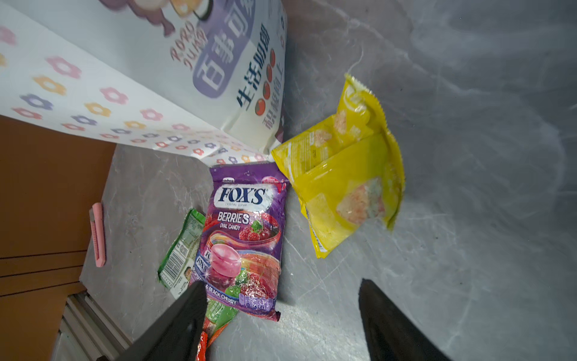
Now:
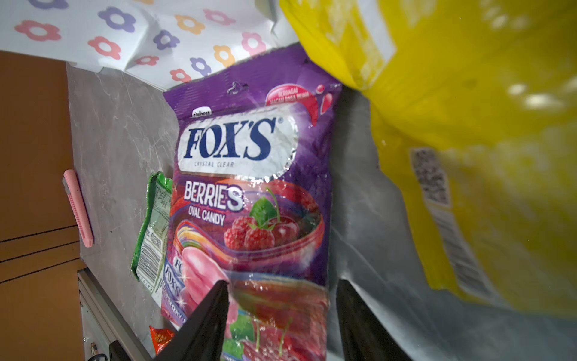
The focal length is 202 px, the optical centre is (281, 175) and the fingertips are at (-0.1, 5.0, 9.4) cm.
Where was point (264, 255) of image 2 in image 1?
[255, 243]
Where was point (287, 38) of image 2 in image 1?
[272, 158]
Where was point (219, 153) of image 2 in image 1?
[239, 200]
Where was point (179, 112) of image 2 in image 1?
[216, 178]
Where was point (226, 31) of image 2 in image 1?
[249, 152]
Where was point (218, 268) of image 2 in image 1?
[233, 250]
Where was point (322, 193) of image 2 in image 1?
[281, 220]
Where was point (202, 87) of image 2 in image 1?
[231, 169]
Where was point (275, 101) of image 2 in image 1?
[265, 182]
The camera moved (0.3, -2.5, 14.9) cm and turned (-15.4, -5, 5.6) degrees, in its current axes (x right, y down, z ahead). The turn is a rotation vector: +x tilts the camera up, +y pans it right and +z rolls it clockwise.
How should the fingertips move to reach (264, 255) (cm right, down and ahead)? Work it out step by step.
In image 1: (255, 243)
Lens distortion: small
With the camera's turn undone = (255, 243) rotated by (15.4, 5, -5.6) degrees = (278, 187)
Parallax in y = 187 − 255 = -68 px
Pixels from centre = 187 − 175 = 12 px
Depth = (focal length × move down − pixels from centre × move ahead) / parallax = (202 × (-2.5) − 12 × 14.9) / (-68) = (-505 − 178.8) / (-68) = -683.8 / (-68) = 10.1 cm
Right of the camera ≈ -0.9 cm
Down from the camera ≈ 3.7 cm
Offset = (right, down, depth) − fingertips = (-0.9, 3.7, 10.1) − (-0.1, 5.0, 9.4) = (-0.8, -1.3, 0.7) cm
Would closing now pinch that exact spot? maybe
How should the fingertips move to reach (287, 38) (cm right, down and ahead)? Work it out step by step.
In image 1: (272, 158)
Lens distortion: small
With the camera's turn undone = (272, 158) rotated by (15.4, 5, -5.6) degrees = (285, 101)
Parallax in y = 101 − 38 = 63 px
Pixels from centre = 101 − 175 = -74 px
Depth = (focal length × move down − pixels from centre × move ahead) / parallax = (202 × (-2.5) − (-74) × 14.9) / 63 = (-505 − (-1102.6)) / 63 = 597.6 / 63 = 9.5 cm
Right of the camera ≈ 0.3 cm
Down from the camera ≈ -6.0 cm
Offset = (right, down, depth) − fingertips = (0.3, -6.0, 9.5) − (-0.1, 5.0, 9.4) = (0.4, -11.0, 0.1) cm
Would closing now pinch that exact spot? no
